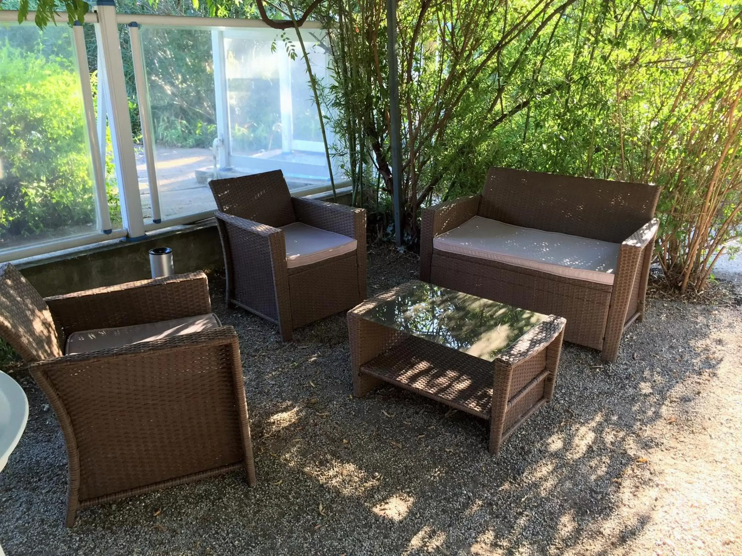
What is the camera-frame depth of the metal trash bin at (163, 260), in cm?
349.2
